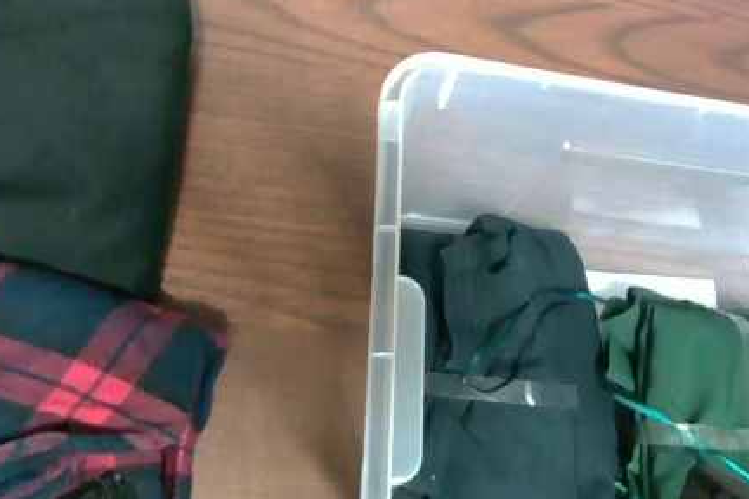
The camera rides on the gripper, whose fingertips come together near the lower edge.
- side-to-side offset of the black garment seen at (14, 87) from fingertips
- Left by 20.4 cm.
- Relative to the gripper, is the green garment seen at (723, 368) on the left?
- No.
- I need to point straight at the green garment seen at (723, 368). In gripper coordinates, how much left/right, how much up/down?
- Right by 18.0 cm and down by 9.8 cm.
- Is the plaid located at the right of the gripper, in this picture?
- No.
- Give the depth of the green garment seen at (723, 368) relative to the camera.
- About 30.8 cm.
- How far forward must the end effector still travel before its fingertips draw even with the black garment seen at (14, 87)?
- About 24.5 cm.
